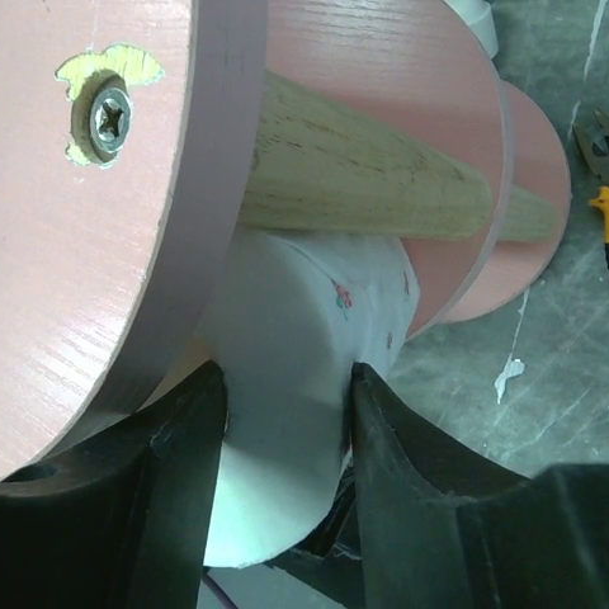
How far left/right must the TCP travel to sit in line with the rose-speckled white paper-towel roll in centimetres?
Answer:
0.7 to the right
